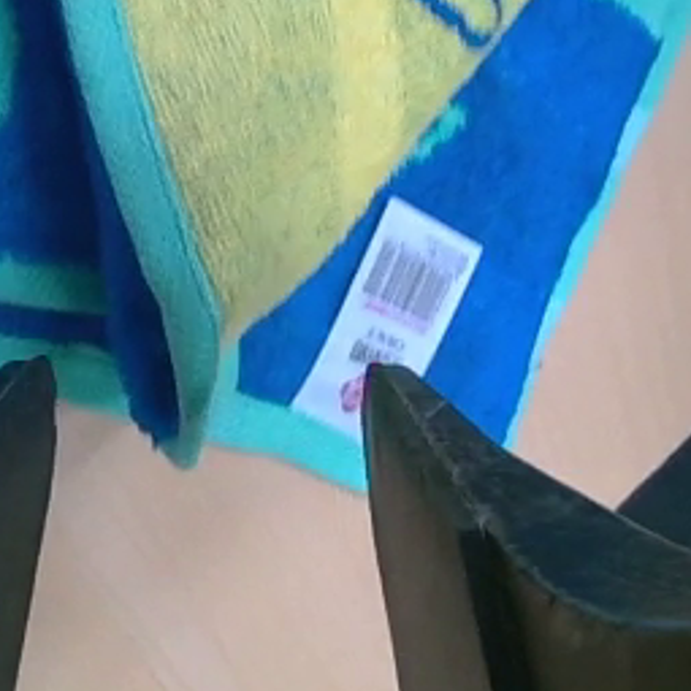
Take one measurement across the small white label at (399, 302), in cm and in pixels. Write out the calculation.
Actual size ≈ 5.0 cm
Endpoints: (339, 430), (438, 222)
Size in pixels = √((438 - 339)² + (430 - 222)²) = 230 px
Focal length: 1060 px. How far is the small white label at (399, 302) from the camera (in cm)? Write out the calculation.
Depth = focal length × actual size / size in pixels = 1060 × 5.0 / 230 = 23.0 cm
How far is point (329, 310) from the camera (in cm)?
21.9
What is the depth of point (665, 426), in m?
0.305
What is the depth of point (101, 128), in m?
0.157
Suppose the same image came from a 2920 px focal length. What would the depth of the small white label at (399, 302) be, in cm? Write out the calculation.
Depth = focal length × actual size / size in pixels = 2920 × 5.0 / 230 = 63.5 cm
